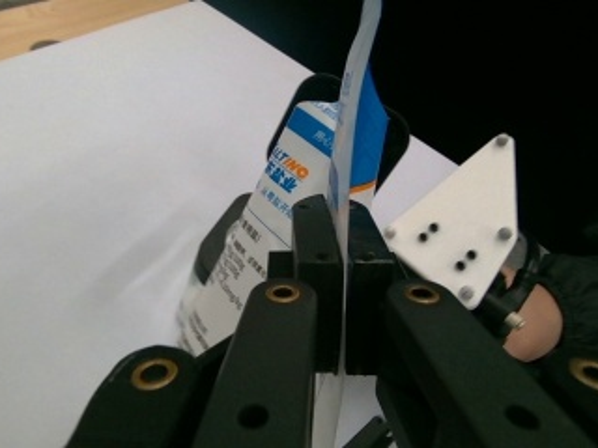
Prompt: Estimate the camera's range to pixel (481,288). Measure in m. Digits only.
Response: 0.173

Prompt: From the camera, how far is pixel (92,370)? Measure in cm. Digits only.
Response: 23.5

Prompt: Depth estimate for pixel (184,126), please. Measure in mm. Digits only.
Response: 397

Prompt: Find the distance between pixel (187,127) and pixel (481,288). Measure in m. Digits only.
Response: 0.315

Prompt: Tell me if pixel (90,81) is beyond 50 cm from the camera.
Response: No.

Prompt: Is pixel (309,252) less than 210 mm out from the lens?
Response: Yes.

